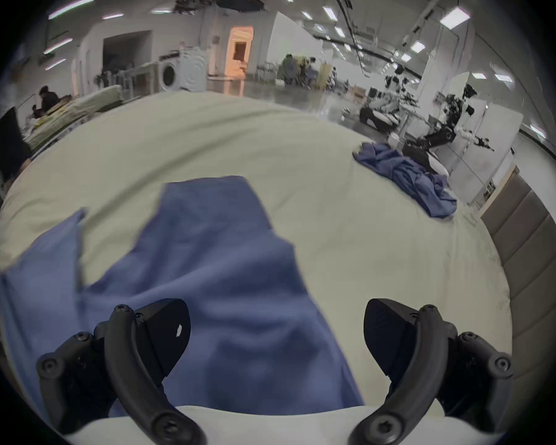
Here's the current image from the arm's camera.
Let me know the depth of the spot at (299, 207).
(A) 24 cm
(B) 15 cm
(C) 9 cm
(A)
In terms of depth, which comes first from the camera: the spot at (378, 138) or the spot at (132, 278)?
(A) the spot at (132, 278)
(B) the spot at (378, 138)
(A)
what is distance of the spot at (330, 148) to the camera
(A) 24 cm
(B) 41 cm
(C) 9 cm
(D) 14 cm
(B)
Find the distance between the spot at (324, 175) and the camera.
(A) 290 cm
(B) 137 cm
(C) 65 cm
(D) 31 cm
(D)
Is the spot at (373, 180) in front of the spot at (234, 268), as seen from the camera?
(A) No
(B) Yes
(A)
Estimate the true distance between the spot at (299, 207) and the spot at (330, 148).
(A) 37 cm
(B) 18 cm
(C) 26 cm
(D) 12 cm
(C)
